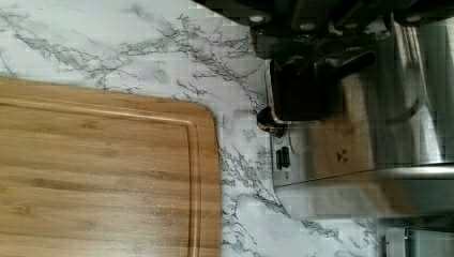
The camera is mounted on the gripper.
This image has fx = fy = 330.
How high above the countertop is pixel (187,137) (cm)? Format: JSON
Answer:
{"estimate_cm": 1.8}
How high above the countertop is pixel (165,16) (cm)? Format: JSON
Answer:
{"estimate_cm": 0.0}
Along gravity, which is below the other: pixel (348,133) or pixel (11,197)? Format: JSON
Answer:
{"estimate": "pixel (11,197)"}
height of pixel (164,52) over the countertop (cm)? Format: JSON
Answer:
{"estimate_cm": 0.0}
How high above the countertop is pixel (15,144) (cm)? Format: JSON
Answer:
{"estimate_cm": 1.9}
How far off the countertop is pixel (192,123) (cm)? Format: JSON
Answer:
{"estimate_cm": 1.8}
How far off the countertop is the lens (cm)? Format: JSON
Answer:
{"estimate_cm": 30.6}
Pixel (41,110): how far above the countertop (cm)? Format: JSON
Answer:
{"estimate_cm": 1.9}
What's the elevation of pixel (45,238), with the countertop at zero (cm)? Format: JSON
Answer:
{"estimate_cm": 1.8}
